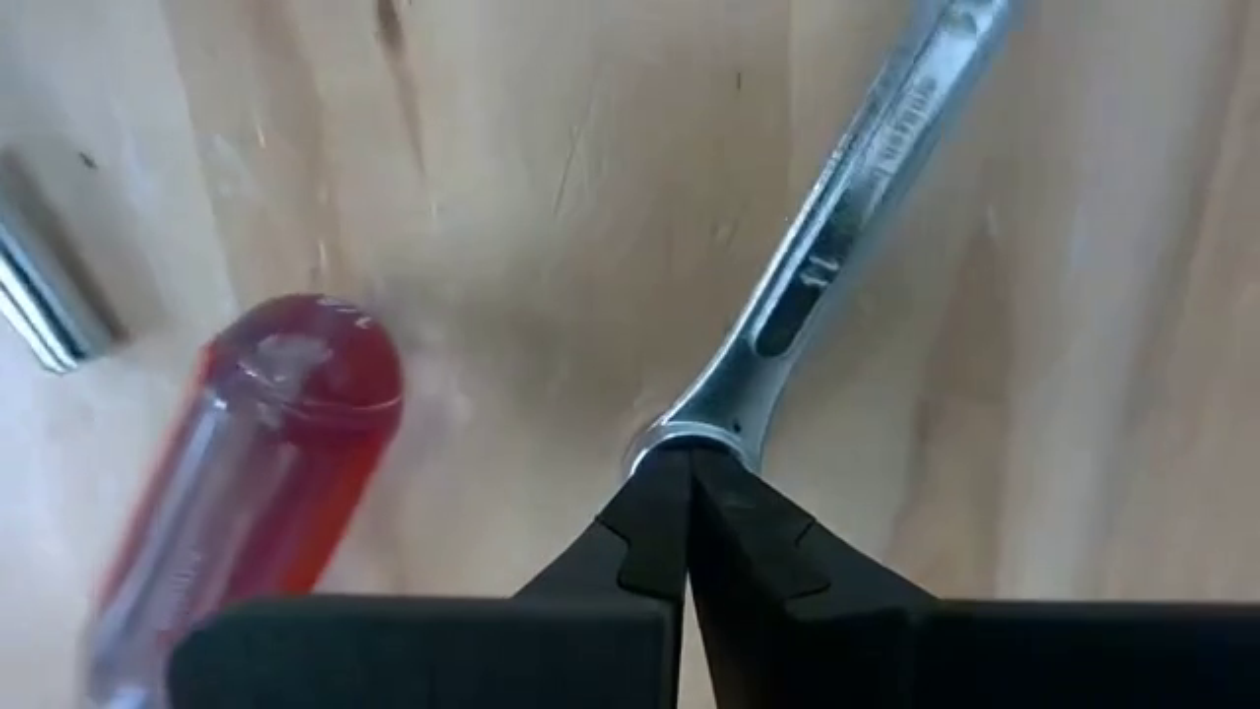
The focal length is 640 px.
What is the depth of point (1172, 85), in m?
0.078
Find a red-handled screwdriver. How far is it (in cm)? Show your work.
Location: (256, 473)
Opposite edges: (155, 475), (331, 552)
Span in pixels = sqrt((331 - 155)^2 + (552 - 475)^2) = 192 px
True span ≈ 2.5 cm
Depth = focal length * true span / span in pixels = 640 * 2.5 / 192 = 8.3 cm
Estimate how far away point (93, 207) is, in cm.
8.7
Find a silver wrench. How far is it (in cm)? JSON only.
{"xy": [827, 257], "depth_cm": 8.5}
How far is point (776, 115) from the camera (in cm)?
7.9
